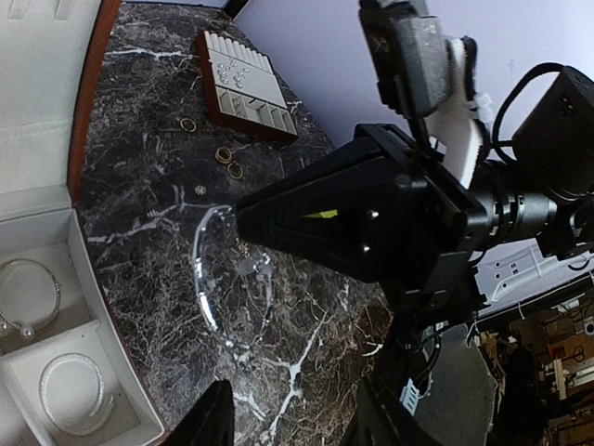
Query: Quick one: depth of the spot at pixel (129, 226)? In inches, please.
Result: That's 10.9 in.
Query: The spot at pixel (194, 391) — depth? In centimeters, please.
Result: It's roughly 24.7 cm from the lens.
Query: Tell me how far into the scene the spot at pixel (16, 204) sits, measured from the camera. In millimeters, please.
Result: Close to 158 mm.
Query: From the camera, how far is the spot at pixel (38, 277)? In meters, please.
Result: The depth is 0.197 m.
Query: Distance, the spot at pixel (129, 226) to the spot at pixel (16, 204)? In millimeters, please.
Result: My estimate is 123 mm.
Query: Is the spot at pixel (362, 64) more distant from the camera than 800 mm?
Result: No
